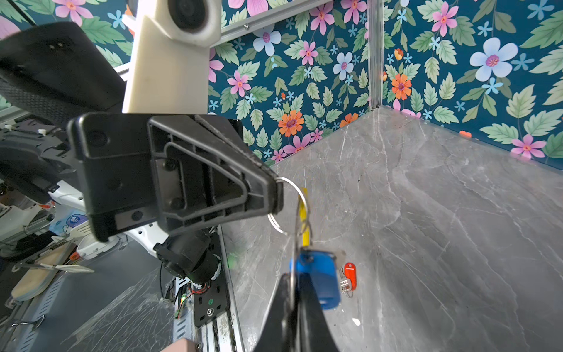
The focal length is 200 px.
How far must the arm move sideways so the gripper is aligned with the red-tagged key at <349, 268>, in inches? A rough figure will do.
It comes to 4 inches to the right.

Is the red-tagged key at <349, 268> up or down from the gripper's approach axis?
Move down.

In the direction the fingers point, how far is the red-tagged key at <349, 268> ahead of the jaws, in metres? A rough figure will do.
It's 0.20 metres.

